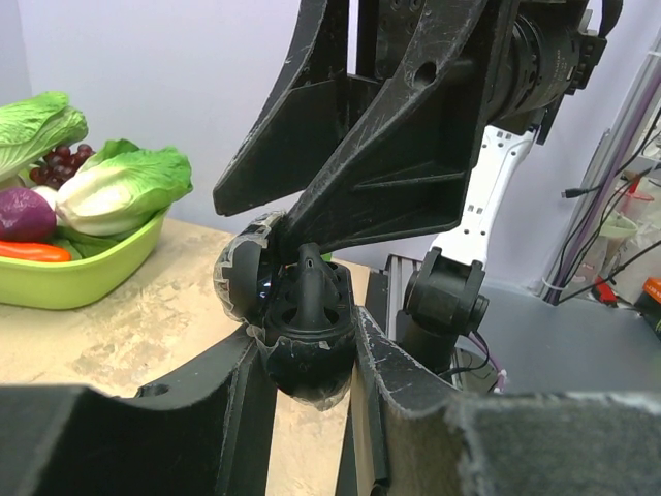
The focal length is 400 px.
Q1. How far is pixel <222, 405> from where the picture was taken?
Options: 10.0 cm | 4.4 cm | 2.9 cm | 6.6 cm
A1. 6.6 cm

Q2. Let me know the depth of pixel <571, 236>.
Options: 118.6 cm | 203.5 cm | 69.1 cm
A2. 69.1 cm

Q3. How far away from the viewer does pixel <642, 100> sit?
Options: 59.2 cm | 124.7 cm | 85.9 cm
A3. 59.2 cm

